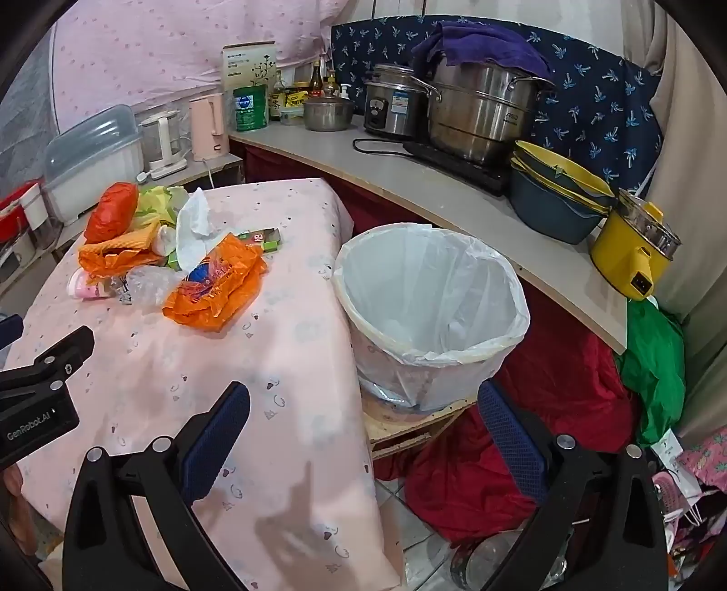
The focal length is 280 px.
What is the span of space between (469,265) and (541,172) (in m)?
0.225

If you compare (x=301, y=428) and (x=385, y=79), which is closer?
(x=301, y=428)

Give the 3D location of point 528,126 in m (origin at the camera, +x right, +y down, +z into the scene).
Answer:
(0.384, -0.424, 0.482)

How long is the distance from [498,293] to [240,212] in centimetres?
45.7

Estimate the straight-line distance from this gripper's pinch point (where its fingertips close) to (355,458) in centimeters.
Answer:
12.0

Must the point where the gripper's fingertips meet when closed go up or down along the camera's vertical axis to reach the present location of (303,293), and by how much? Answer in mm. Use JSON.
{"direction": "up", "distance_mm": 51}

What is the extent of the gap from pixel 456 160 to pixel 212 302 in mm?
584

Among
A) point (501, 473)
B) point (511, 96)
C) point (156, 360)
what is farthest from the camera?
point (501, 473)

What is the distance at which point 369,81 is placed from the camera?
0.708 m

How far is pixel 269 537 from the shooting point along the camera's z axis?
151 mm

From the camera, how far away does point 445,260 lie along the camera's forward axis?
44.6 centimetres

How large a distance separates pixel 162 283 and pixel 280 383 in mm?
183

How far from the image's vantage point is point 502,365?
60.8 cm

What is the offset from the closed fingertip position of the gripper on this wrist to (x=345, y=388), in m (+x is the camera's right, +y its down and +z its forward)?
(-0.020, 0.040, 0.124)

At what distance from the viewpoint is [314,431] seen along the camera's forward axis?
0.219m

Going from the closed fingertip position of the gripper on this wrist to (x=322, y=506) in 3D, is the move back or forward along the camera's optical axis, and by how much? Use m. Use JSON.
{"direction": "forward", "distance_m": 0.047}

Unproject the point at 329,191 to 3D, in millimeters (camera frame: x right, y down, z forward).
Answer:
(-75, -240, 553)

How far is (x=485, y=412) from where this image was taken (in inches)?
3.85

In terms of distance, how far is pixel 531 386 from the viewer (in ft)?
1.838

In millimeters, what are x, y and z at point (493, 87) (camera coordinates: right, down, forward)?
(267, -456, 412)

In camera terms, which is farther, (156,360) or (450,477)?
(450,477)

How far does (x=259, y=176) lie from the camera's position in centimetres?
91.6

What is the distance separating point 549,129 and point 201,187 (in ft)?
3.751

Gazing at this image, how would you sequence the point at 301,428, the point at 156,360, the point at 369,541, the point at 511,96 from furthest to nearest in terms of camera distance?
the point at 511,96 > the point at 156,360 > the point at 301,428 > the point at 369,541

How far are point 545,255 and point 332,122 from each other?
0.793 meters

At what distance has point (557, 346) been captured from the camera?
1.538ft

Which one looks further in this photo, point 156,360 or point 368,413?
point 368,413
